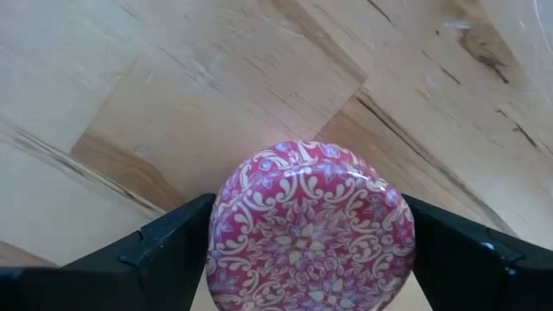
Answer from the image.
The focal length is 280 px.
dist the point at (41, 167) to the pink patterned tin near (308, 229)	9.1 cm.
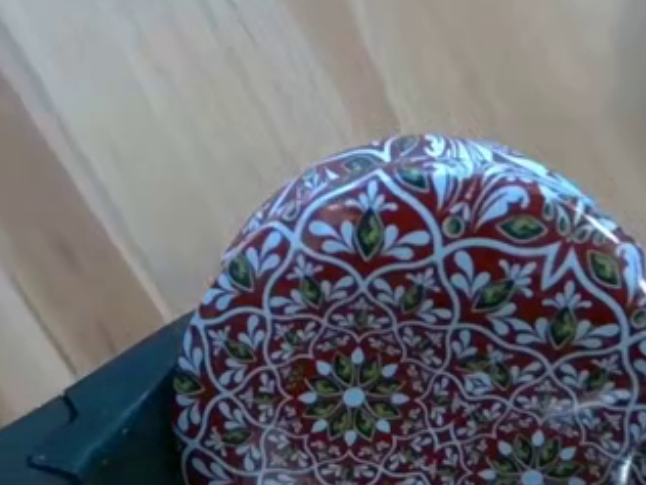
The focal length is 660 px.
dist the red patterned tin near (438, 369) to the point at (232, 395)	2.3 cm.
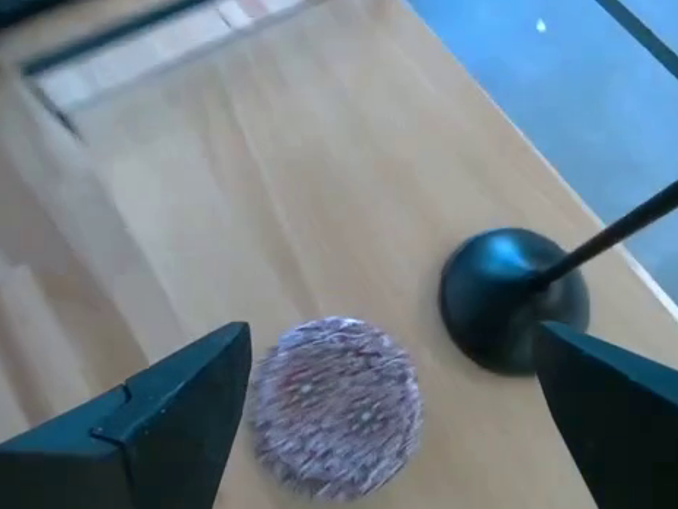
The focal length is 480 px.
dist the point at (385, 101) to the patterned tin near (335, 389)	15.7 cm.
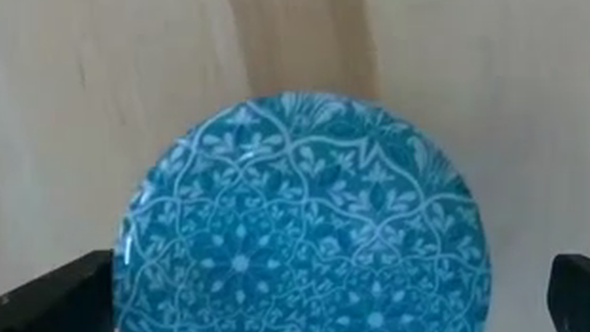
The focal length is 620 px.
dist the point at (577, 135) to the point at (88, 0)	11.7 cm.
